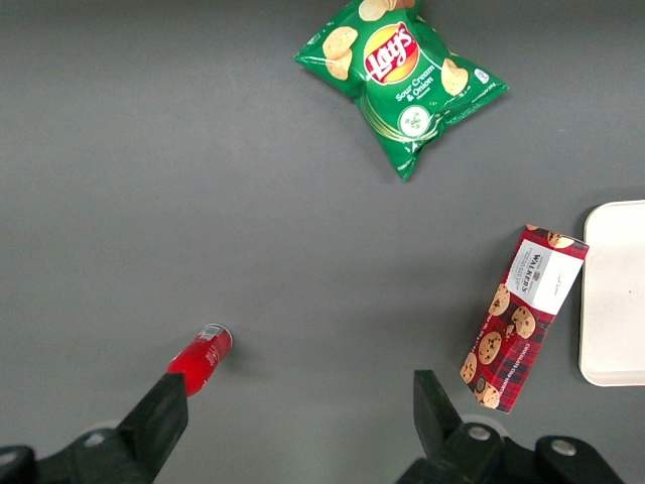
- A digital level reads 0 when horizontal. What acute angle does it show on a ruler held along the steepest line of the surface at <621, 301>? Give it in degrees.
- ~0°
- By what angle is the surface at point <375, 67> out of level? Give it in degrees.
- ~7°
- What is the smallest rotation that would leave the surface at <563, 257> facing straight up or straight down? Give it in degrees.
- ~5°
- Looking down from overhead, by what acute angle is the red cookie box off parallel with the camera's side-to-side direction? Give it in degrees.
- ~71°
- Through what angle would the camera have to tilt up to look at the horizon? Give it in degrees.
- ~79°
